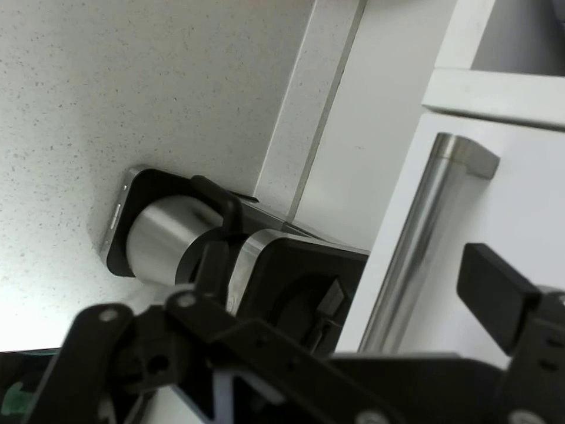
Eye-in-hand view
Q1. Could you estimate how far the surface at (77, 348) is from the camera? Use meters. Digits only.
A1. 0.093

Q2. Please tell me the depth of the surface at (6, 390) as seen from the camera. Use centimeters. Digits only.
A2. 99.1

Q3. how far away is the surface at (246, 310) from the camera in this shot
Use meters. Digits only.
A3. 0.439

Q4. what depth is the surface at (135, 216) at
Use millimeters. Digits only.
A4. 653

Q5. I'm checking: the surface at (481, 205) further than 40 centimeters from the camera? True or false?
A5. False

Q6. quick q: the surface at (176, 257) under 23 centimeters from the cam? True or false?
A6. False

